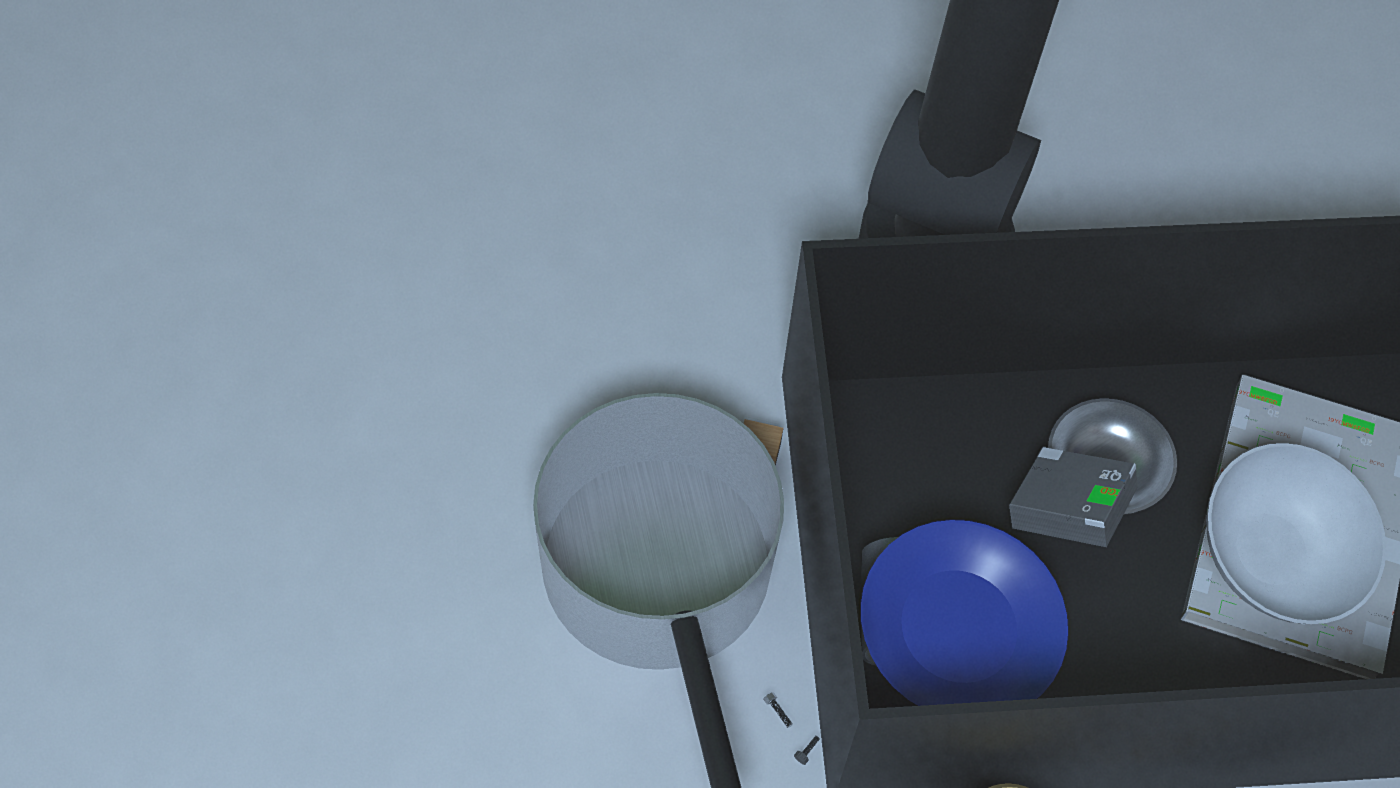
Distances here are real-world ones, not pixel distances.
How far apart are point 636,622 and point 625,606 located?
0.376 ft

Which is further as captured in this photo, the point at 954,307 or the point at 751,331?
the point at 751,331

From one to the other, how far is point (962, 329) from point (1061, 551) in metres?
0.208

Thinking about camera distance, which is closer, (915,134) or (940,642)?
(940,642)

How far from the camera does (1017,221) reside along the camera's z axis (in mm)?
1832

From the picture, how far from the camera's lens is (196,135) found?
184.5 cm

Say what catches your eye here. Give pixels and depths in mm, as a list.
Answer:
- bowl (1121, 442): 1712 mm

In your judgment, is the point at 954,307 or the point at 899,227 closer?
the point at 954,307

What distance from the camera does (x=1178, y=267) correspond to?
1.612m

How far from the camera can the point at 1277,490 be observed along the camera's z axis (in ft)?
5.415

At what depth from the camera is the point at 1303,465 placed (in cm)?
163.7

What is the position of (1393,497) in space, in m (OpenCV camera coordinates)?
(0.599, 0.089, 1.679)

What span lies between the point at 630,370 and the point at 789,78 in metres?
0.365

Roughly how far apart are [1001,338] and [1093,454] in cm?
13.1

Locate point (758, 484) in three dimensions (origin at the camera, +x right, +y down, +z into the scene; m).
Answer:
(0.049, 0.076, 1.622)

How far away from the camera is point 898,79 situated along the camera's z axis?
1.909 metres

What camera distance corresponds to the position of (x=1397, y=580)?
1640 millimetres

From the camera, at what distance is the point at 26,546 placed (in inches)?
64.32
